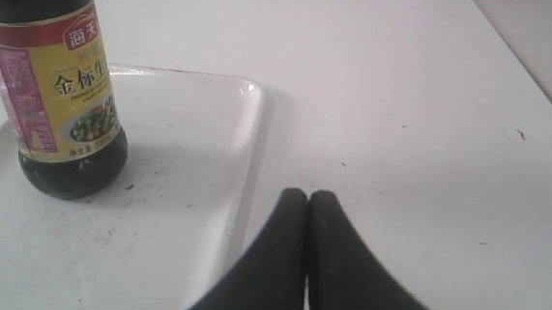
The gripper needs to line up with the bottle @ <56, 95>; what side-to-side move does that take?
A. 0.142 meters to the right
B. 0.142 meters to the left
B
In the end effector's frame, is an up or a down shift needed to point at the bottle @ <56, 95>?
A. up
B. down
B
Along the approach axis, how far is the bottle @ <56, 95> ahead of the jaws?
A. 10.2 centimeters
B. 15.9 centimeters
B
